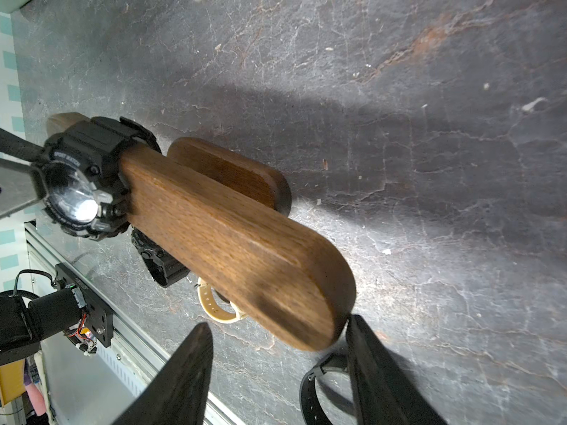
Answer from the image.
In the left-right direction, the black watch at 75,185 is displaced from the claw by 0.116 m left.
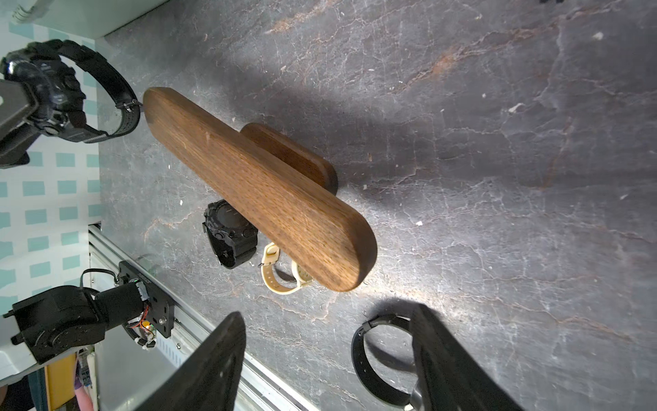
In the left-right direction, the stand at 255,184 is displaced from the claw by 0.047 m left.
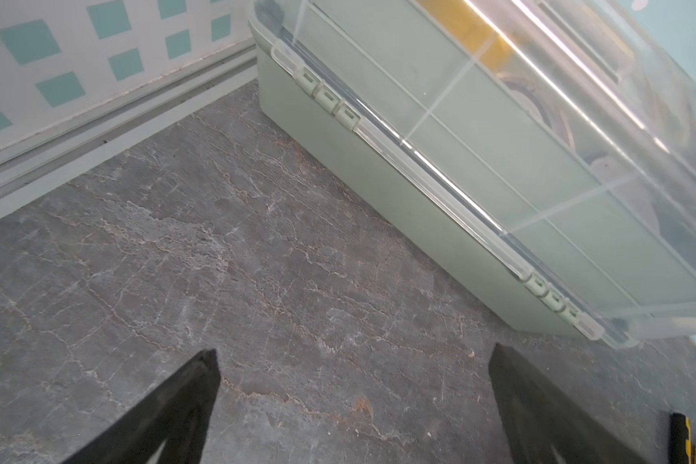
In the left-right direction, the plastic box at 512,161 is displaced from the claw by 0.104 m right.
